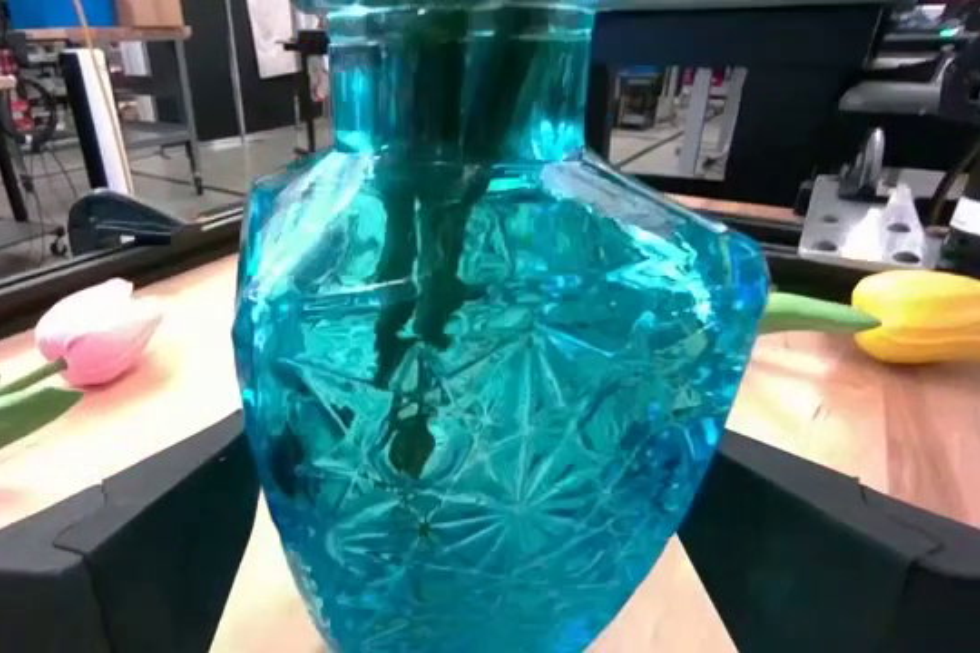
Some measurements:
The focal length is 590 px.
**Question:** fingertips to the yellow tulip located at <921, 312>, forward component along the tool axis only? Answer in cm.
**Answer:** 10.5 cm

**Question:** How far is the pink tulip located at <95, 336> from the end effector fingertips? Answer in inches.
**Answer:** 6.3 in

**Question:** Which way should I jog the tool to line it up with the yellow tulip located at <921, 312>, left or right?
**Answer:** Right

